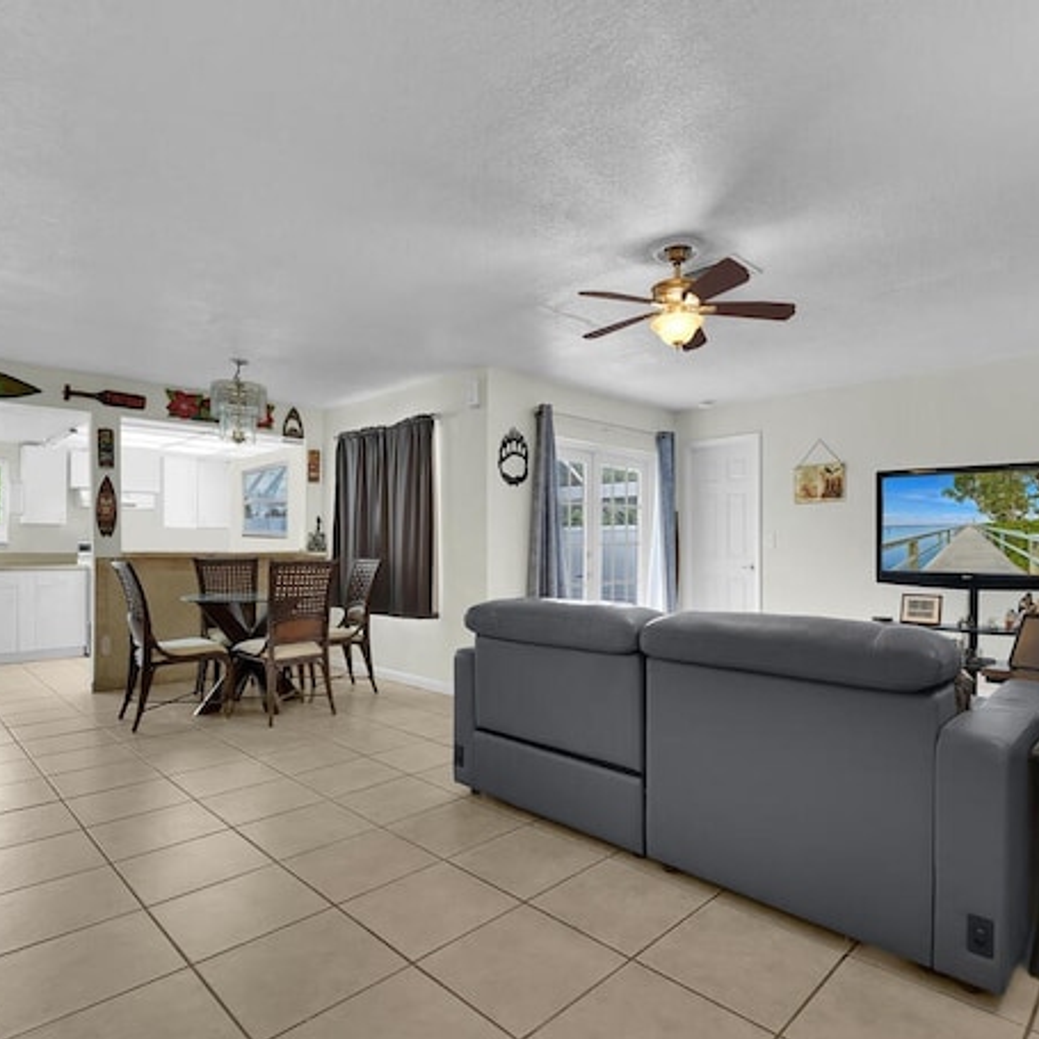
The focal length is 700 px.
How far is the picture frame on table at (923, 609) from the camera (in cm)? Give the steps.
Edges: (899, 609), (942, 609)
Physical size ≈ 30.2 cm
Size in pixels = 942 − 899 = 43 px
Distance from the camera = focal length × physical size ÷ size in pixels = 700 × 30.2 ÷ 43 = 491.6 cm
